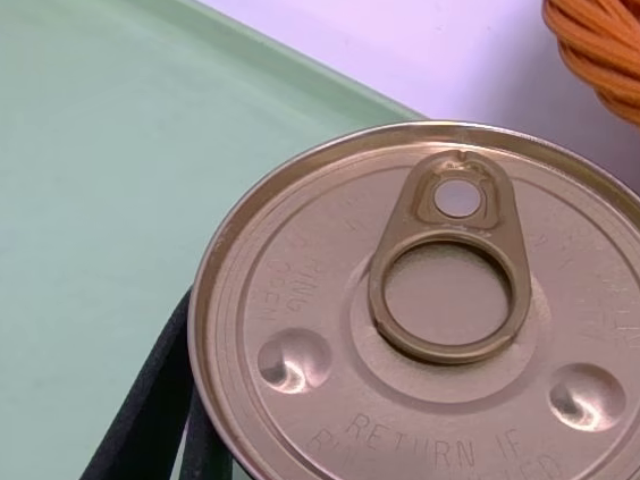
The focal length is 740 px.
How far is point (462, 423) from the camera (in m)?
0.090
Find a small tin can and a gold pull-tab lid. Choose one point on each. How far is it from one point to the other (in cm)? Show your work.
Small tin can: pixel (451, 328), depth ~ 9.4 cm
Gold pull-tab lid: pixel (455, 209), depth ~ 10.3 cm
Offset in the image plane ~ 1.7 cm
Depth offset = 10.3 - 9.4 = 0.9 cm
Total distance = sqrt(offset in the image plane**2 + depth offset**2) = sqrt(1.7**2 + 0.9**2) = 1.9 cm
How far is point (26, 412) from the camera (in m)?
0.180
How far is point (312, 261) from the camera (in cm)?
10.2
